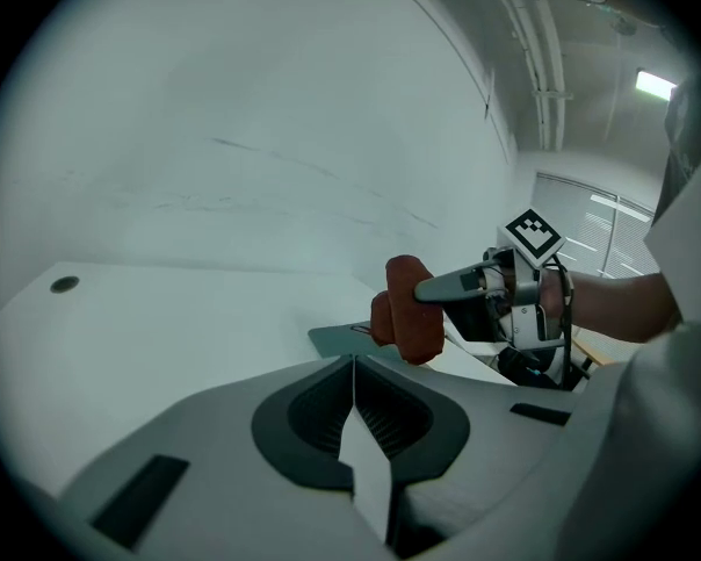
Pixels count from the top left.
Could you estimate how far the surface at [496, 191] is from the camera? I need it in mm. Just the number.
1397
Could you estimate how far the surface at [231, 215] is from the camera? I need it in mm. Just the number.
380
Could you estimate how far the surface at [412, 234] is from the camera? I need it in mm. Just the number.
819
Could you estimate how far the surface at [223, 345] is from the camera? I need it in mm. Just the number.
218
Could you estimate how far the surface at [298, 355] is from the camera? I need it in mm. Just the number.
255
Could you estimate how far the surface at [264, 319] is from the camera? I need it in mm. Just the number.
302
